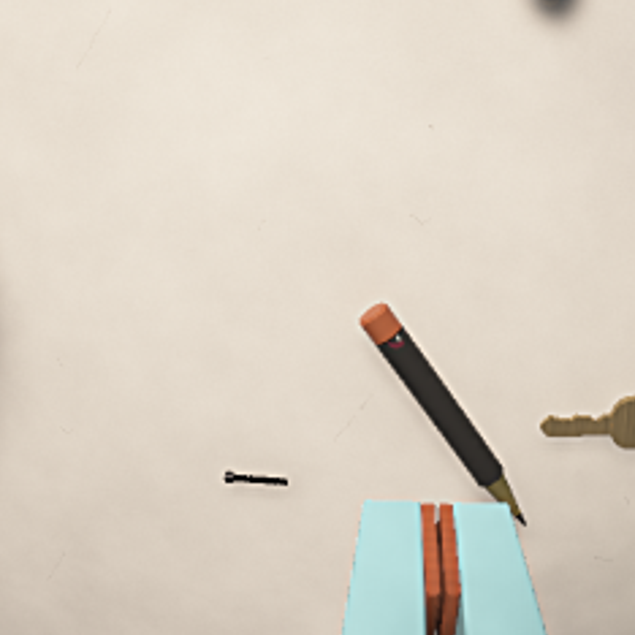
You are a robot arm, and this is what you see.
In camera coordinates, the marker @ (438, 402) has a depth of two hundred forty-eight millimetres.
The z-distance from the camera to the key @ (617, 424) is two hundred fifty-one millimetres.
Relative to the camera, the point at (44, 465) is deeper than the point at (489, 213) by fifty-seven millimetres.
From the lens, the bolt @ (253, 478) is about two hundred seventy-seven millimetres away.
Comparing how far the point at (272, 362) and the point at (614, 145) are from the camera, the nearer is the point at (614, 145).
Seen from the camera, the point at (71, 316) lies at a depth of two hundred sixty-four millimetres.
